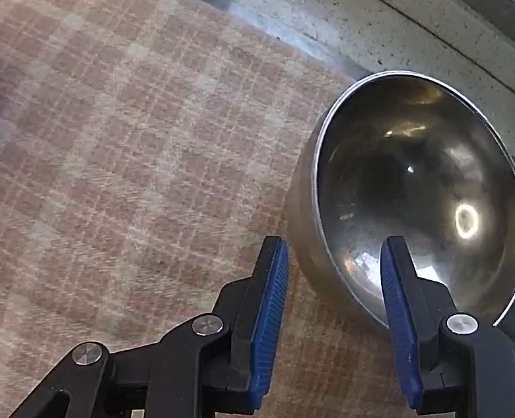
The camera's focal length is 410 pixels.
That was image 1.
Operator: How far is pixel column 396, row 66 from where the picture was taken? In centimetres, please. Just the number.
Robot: 33.4
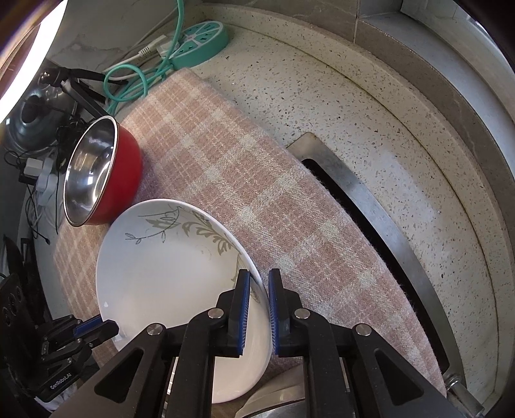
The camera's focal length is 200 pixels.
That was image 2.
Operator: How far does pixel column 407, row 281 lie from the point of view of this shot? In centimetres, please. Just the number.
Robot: 14.4
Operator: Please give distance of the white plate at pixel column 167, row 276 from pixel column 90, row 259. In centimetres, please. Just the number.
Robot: 15.1
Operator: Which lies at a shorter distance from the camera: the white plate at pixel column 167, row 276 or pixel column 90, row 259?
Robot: white plate at pixel column 167, row 276
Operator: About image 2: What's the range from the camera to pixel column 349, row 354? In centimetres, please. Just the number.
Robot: 6.1
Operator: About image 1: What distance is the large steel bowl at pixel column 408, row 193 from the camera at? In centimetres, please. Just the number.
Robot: 22.2
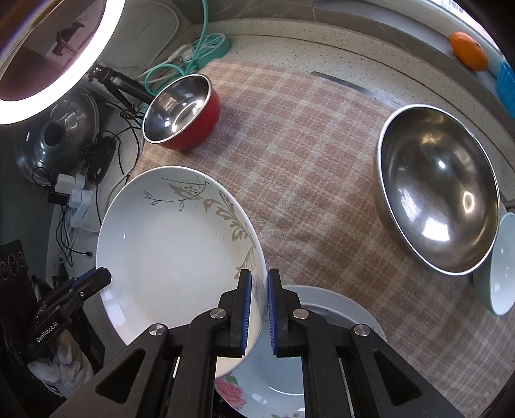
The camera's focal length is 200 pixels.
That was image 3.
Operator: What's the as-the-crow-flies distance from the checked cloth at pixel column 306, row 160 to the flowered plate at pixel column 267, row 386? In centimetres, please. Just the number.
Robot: 26.4
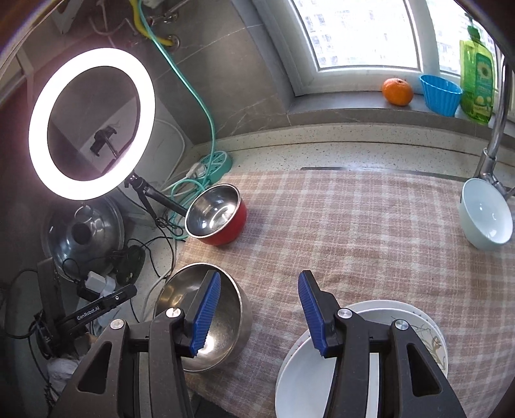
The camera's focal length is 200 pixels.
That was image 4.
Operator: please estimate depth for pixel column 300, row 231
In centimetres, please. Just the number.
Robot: 30.0
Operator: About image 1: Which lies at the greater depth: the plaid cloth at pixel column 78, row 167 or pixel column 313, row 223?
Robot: plaid cloth at pixel column 78, row 167
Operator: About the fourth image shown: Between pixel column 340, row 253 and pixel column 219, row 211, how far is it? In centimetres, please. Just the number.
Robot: 22.1
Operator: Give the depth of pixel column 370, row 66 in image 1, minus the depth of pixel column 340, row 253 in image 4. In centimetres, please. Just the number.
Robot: 6.8
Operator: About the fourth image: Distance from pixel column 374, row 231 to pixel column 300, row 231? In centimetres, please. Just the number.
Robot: 11.1
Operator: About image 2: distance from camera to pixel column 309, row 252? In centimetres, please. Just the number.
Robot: 13.9
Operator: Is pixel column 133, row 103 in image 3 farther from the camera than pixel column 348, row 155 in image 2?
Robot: yes
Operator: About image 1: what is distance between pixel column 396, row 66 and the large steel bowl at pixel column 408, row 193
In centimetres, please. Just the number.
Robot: 16.8
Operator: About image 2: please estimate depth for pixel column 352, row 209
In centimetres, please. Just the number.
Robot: 16.2
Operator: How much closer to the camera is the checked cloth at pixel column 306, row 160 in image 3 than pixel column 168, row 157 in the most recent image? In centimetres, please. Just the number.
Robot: 34.5
